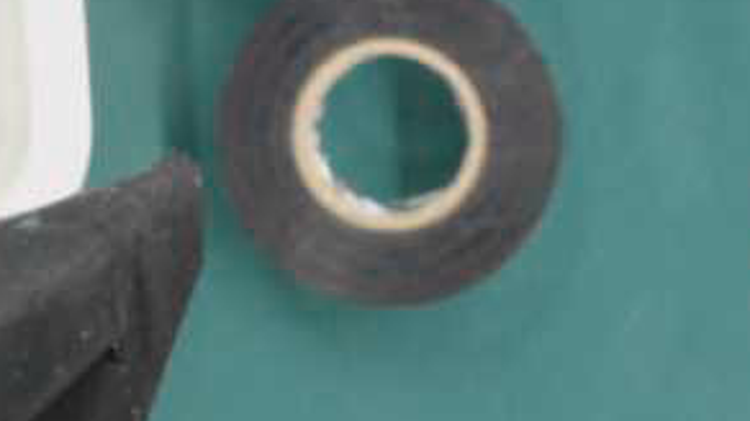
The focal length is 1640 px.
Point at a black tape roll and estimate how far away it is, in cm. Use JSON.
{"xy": [350, 247], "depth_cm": 31.4}
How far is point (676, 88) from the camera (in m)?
0.334
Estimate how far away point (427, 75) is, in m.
0.333
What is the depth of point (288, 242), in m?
0.314
